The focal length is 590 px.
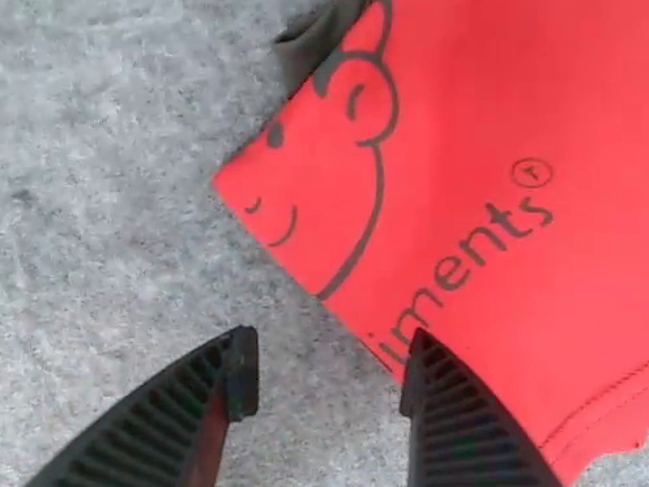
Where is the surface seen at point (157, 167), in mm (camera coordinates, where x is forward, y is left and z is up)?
(212, 61, 28)

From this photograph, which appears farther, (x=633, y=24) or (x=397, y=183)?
(x=397, y=183)

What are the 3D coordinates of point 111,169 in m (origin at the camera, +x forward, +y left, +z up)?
(0.212, 0.078, 0.027)

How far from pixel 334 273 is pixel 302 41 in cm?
7.5

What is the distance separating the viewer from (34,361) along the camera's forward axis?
240mm

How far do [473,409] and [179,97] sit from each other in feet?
0.488

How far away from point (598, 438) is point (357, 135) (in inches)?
5.29

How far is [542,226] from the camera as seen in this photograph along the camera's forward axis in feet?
0.612

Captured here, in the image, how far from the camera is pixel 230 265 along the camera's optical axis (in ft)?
0.745

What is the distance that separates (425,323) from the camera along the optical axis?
0.661ft

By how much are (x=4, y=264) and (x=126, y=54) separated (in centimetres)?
9.6

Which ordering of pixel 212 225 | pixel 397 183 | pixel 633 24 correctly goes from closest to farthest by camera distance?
pixel 633 24 < pixel 397 183 < pixel 212 225

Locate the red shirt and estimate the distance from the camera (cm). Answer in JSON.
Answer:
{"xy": [521, 170], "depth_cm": 17.8}

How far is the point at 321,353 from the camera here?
0.243 m

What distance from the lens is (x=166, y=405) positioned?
103mm

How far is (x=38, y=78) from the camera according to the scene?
0.200 m

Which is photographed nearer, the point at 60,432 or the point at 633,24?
the point at 633,24

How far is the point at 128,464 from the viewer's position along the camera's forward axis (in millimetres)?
88
